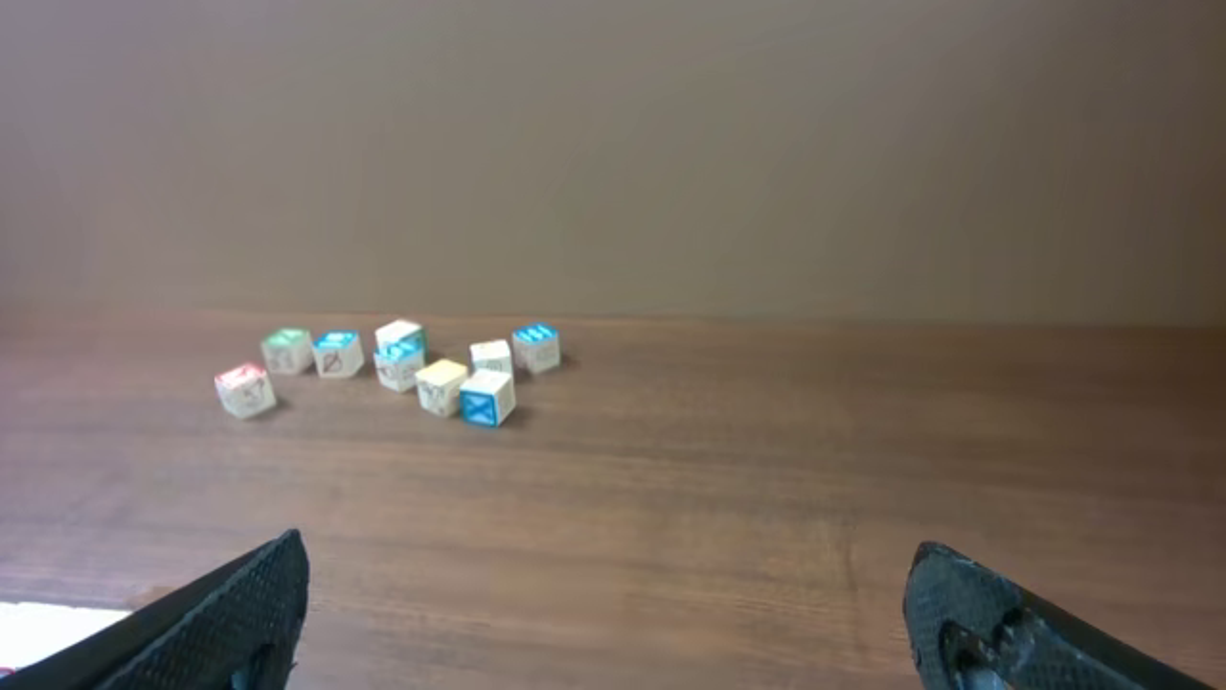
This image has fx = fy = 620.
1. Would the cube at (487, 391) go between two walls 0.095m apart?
yes
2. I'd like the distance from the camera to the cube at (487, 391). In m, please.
approx. 0.457m
